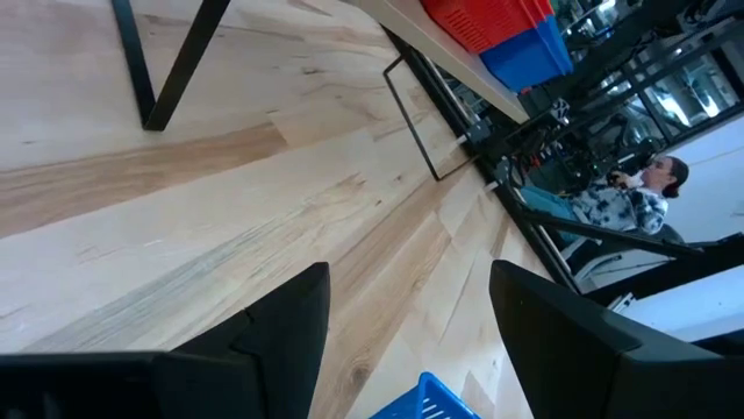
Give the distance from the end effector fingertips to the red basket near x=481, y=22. 0.29 m
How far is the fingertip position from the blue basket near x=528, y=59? 0.39 m
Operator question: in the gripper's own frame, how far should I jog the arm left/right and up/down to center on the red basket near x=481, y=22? right: 0.08 m / up: 0.10 m
